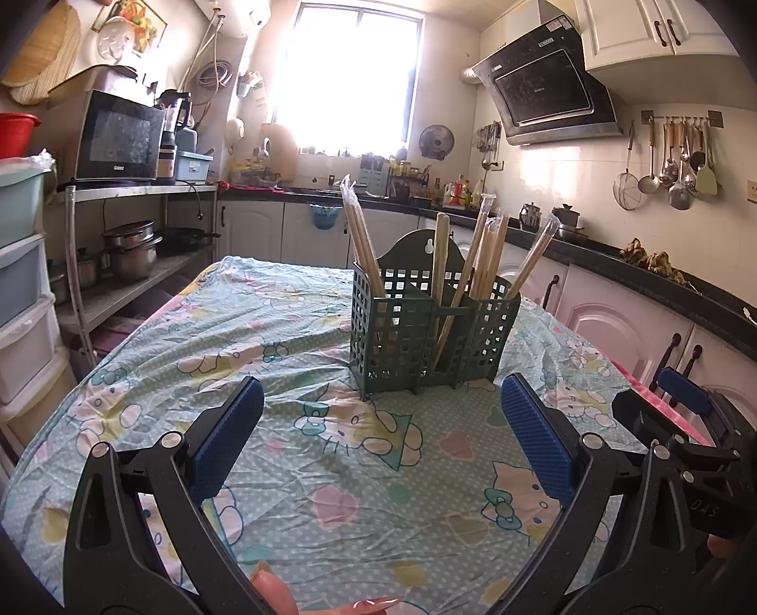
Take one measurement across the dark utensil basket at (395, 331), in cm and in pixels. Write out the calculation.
True size ≈ 17.7 cm
Opposite edges: (427, 228), (439, 384)
Size in the image = √((439 - 427)² + (384 - 228)²) = 156 px
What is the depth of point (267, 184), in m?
1.663
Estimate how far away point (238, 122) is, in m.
1.613
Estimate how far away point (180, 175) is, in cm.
105.6
